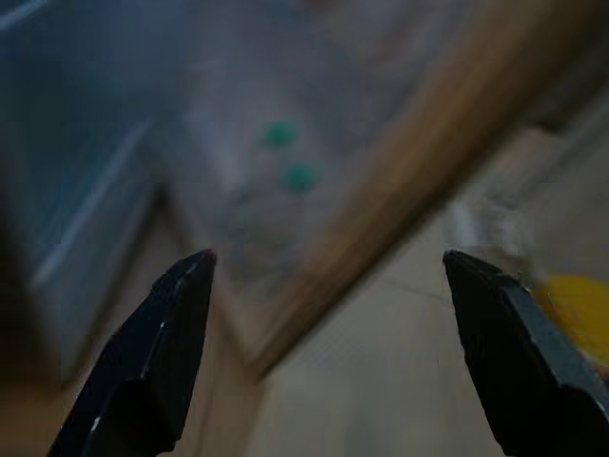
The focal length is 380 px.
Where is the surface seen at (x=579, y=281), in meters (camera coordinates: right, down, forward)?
(0.636, 0.119, 0.866)

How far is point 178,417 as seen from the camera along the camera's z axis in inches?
3.09

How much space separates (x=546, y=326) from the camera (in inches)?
2.85

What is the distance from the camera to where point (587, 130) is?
3.195 feet

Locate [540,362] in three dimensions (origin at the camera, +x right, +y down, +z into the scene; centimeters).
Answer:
(4.2, 2.3, 6.6)

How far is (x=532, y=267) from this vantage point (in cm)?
92.4

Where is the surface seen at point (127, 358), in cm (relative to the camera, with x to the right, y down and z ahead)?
(-3.2, 2.3, 6.7)

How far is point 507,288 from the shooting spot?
0.269 feet

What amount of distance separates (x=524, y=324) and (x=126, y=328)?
7.7 cm

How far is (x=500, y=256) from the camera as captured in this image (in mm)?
921

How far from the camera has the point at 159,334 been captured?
0.236 ft

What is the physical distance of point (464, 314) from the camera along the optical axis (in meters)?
0.097

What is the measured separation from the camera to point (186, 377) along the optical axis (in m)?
0.084
